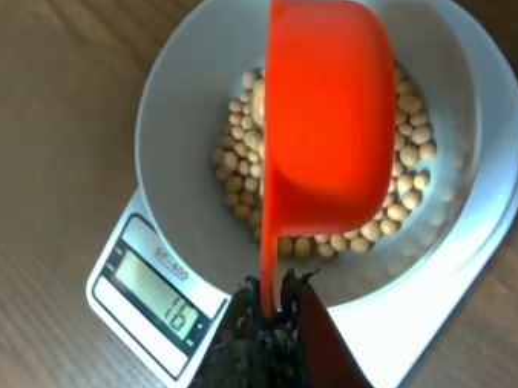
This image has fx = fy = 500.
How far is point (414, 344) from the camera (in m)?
0.199
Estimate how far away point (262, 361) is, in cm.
7.1
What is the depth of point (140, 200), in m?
0.256
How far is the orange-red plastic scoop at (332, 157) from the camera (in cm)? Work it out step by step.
True size: about 2.7 cm
Edges: (266, 155), (393, 159)
Apparent size = sqrt((393 - 266)^2 + (159 - 155)^2) = 127 px
Distance from the camera = focal length * true size / apparent size = 500 * 2.7 / 127 = 10.6 cm
